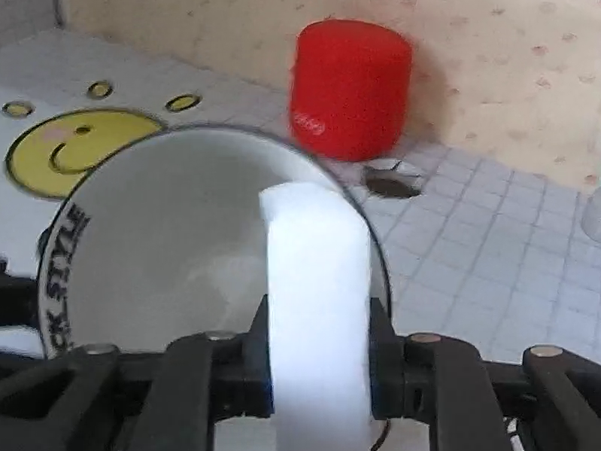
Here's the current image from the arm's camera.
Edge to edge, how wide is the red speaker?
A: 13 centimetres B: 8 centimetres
B
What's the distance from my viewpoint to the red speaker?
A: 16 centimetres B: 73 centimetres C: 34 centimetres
C
